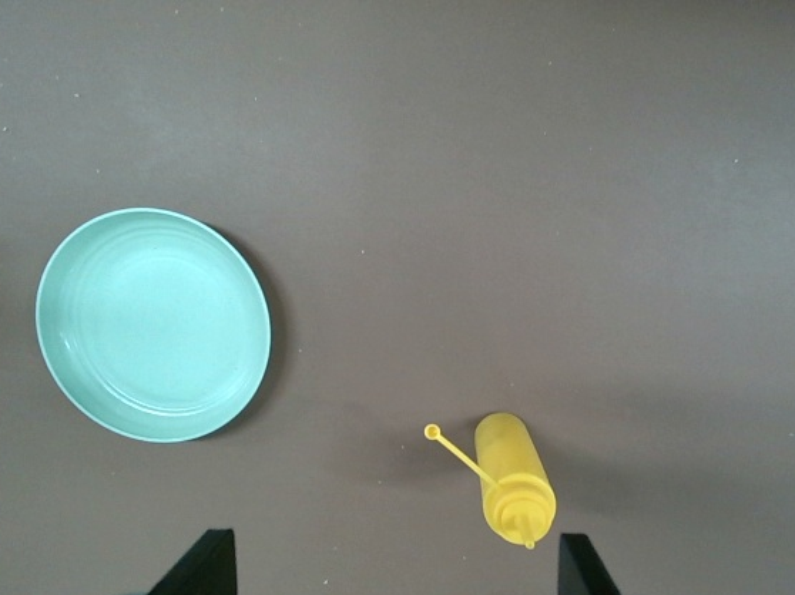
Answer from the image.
lateral offset of the yellow bottle from the gripper fingers? Answer in cm. Use a full sentence. Answer: Laterally, the yellow bottle lies away from the gripper tips by 6.2 cm right.
For alignment with the mint-green plate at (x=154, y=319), what lateral step should the arm take? Answer in cm. Use a full sentence. Answer: To be in line with the mint-green plate, the fingertips should slide 23.3 cm left.
Robot, how far forward along the approach axis is the mint-green plate from your fingertips? Answer in cm. Use a full sentence. Answer: Looking down the gripper's axis, the fingertips are behind the mint-green plate by 32.3 cm.
Find the distance between the yellow bottle and the camera. Answer in cm. Tell me briefly. Answer: The yellow bottle sits 34.3 cm from the camera.
How far do you have to raise or lower the gripper, in its own frame, to point straight at the mint-green plate? Answer in cm. Use a full sentence. Answer: For the arm to point straight at the mint-green plate, its up/down shift in the gripper's own frame is 4.4 cm up.
